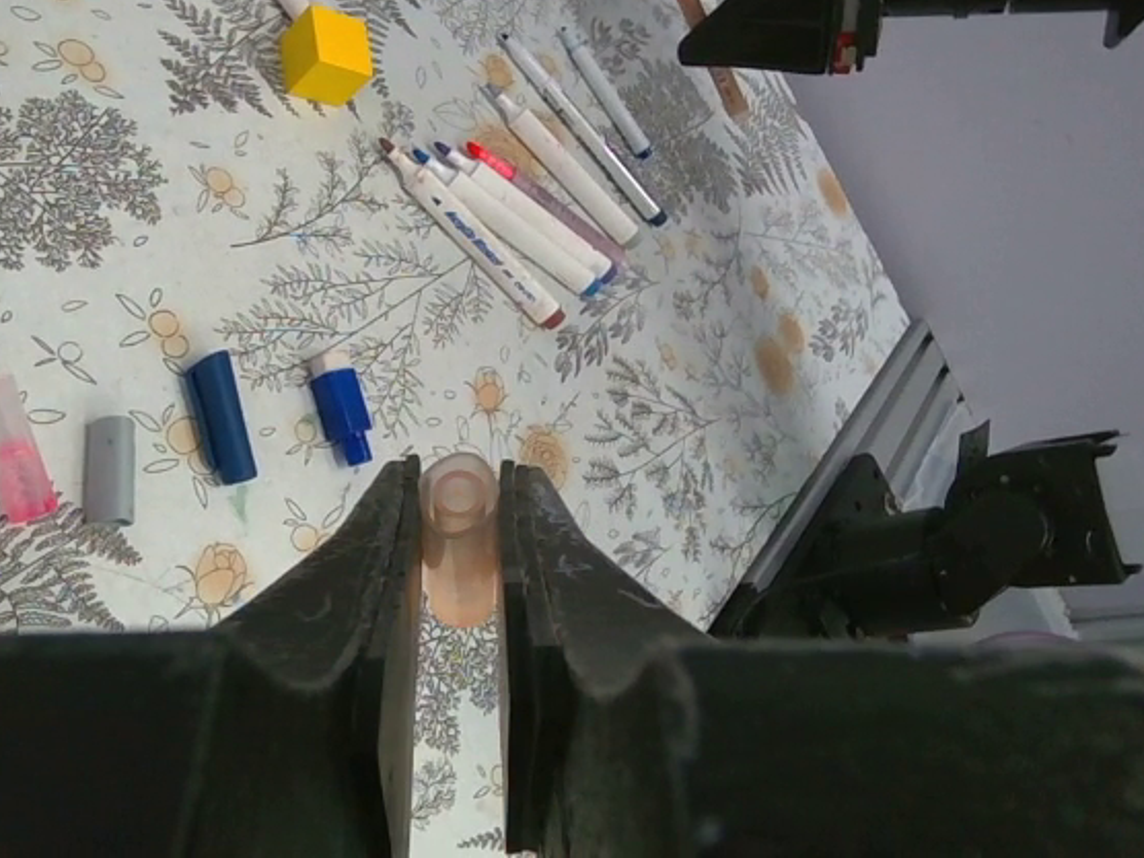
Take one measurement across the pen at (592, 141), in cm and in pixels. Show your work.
Real span ≈ 12.8 cm
Edges: (505, 35), (659, 222)
Apparent span = √((659 − 505)² + (222 − 35)²) = 242 px
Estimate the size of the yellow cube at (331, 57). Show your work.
Real span ≈ 3.9 cm
Edges: (280, 40), (374, 71)
Apparent span = √((374 − 280)² + (71 − 40)²) = 99 px
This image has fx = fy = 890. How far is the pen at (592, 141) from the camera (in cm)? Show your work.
Distance from the camera = focal length × real span ÷ apparent span = 890 × 12.8 ÷ 242 = 47.1 cm
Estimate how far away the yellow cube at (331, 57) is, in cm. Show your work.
Distance from the camera = focal length × real span ÷ apparent span = 890 × 3.9 ÷ 99 = 35.1 cm
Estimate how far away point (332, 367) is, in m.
0.319
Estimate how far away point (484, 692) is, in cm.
32.1
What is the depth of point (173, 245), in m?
0.293
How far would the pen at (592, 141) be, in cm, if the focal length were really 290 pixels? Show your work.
Distance from the camera = focal length × real span ÷ apparent span = 290 × 12.8 ÷ 242 = 15.3 cm
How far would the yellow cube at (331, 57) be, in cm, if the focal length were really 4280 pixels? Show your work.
Distance from the camera = focal length × real span ÷ apparent span = 4280 × 3.9 ÷ 99 = 168.6 cm
